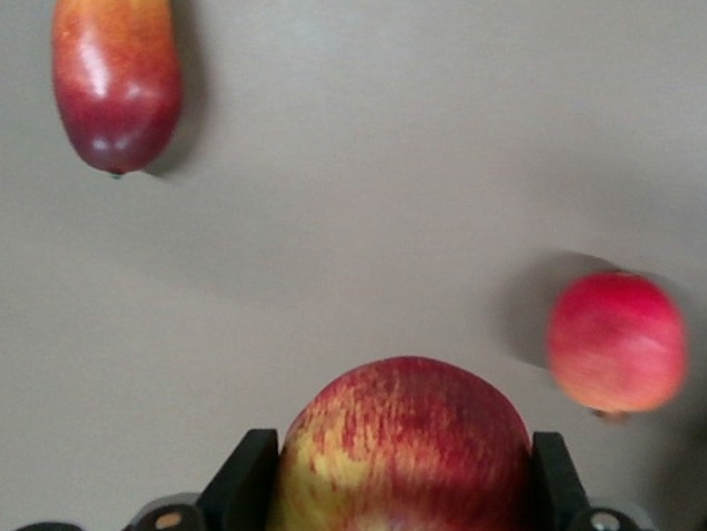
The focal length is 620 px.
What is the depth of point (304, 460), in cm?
13.9
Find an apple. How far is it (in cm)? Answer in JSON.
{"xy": [397, 492], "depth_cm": 13.0}
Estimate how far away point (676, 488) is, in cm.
40.9
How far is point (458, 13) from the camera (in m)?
0.349
